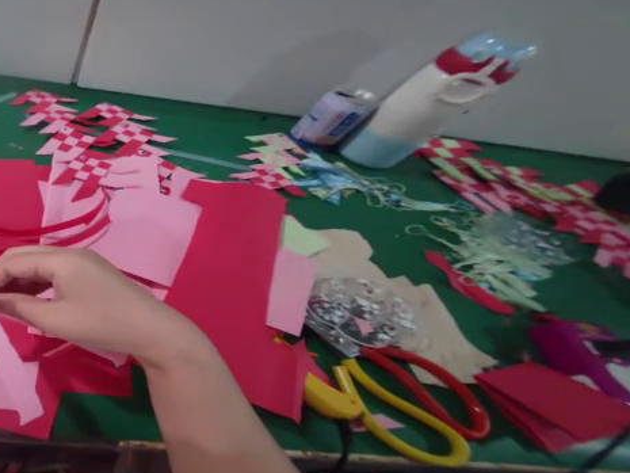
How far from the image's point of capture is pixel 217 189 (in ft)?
1.662

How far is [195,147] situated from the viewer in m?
0.568

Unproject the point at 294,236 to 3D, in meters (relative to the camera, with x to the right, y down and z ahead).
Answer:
(-0.017, 0.000, 0.523)

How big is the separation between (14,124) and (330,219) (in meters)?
0.395

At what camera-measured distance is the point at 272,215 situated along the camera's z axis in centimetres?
50.8

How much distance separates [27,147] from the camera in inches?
16.48

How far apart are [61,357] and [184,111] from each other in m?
0.497

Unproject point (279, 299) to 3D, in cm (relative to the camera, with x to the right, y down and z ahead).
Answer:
(-2.4, 7.1, 41.6)

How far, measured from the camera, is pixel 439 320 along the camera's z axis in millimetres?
522

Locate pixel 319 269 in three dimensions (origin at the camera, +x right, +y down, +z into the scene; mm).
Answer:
(6, 43, 509)

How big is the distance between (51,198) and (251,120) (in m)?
0.385

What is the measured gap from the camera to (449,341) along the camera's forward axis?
509 mm

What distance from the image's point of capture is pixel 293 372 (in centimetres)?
36.3

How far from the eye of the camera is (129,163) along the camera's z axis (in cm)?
47.8

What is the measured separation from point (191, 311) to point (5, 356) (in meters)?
0.188

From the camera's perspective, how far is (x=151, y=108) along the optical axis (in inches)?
23.50
